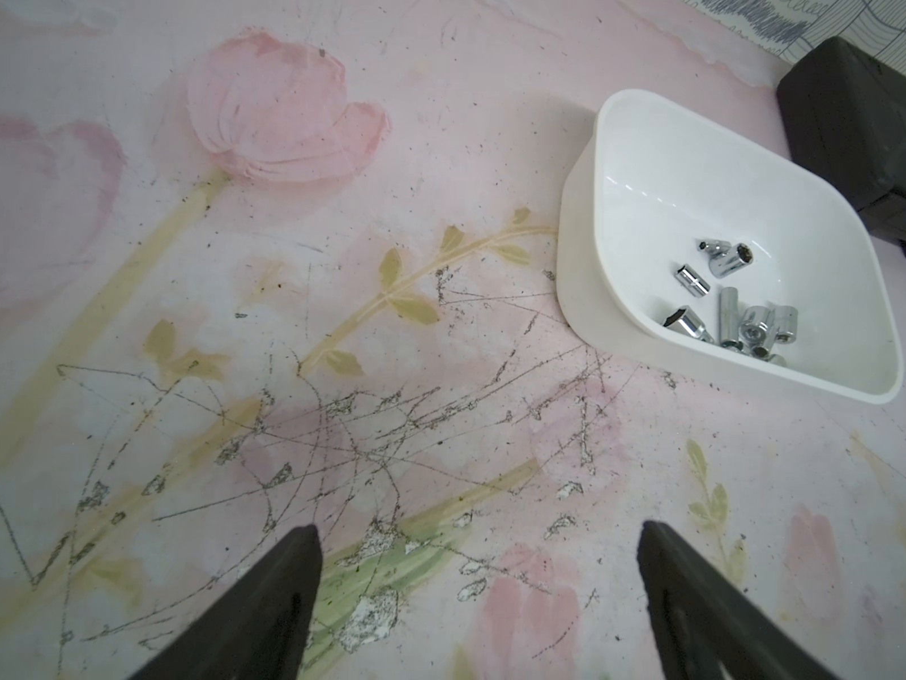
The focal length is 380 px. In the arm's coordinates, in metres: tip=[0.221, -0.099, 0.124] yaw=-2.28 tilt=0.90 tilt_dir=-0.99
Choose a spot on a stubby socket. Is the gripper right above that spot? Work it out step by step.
Stubby socket: at (688, 322)
Where the gripper would land: (408, 521)
Gap right in the image ~ 0.182 m
Gap up in the image ~ 0.117 m
Image right, in the arm's axes = (cos(yaw), sin(yaw)) = (cos(-2.28), sin(-2.28)) = (-0.651, -0.759)
Image up, in the arm's axes = (-sin(yaw), cos(yaw)) = (0.759, -0.651)
Move = gap right * image right + gap up * image up = 0.182 * (-0.651, -0.759) + 0.117 * (0.759, -0.651) = (-0.030, -0.214) m
Goal = tip + move = (0.221, -0.099) + (-0.030, -0.214) = (0.191, -0.313) m
Distance to move = sqrt((-0.030)**2 + (-0.214)**2) = 0.216 m
Lined up (within 0.02 m)? 0.216 >= 0.02, so no
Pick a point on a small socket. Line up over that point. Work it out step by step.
Small socket: at (737, 258)
Where the gripper would land: (408, 521)
Gap right in the image ~ 0.242 m
Gap up in the image ~ 0.174 m
Image right, in the arm's axes = (cos(yaw), sin(yaw)) = (cos(-2.28), sin(-2.28)) = (-0.651, -0.759)
Image up, in the arm's axes = (-sin(yaw), cos(yaw)) = (0.759, -0.651)
Move = gap right * image right + gap up * image up = 0.242 * (-0.651, -0.759) + 0.174 * (0.759, -0.651) = (-0.025, -0.297) m
Goal = tip + move = (0.221, -0.099) + (-0.025, -0.297) = (0.196, -0.396) m
Distance to move = sqrt((-0.025)**2 + (-0.297)**2) = 0.298 m
Lined up before moving (within 0.02 m)? 0.298 >= 0.02, so no
